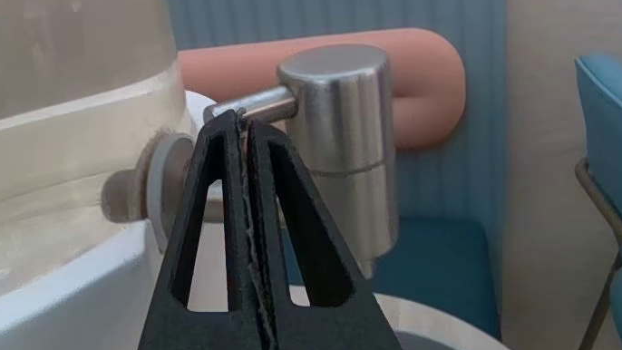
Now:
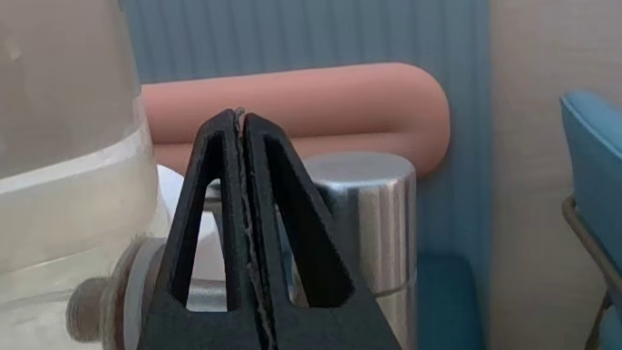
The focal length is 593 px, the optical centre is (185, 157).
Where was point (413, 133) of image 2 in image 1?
[428, 98]
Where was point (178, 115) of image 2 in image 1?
[203, 76]
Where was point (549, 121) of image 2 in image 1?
[565, 86]
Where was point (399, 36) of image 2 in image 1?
[416, 2]
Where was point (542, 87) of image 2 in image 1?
[559, 52]
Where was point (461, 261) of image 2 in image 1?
[474, 225]
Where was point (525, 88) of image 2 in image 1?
[541, 53]
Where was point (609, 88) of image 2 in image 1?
out of view
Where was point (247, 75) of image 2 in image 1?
[266, 43]
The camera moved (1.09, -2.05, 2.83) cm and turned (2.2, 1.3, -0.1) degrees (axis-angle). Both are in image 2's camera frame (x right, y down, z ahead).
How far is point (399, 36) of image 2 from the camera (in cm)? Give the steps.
In image 1: (416, 2)
Lens distortion: small
Without the rotation = (416, 2) rotated by (-2.2, -1.3, 0.1) degrees = (399, 28)
Parallax in y = 28 − 36 = -8 px, too small to triangulate
Depth ≈ 96.2 cm
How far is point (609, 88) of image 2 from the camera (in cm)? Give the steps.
In image 1: out of view, so can't triangulate
Depth ≈ 91.1 cm
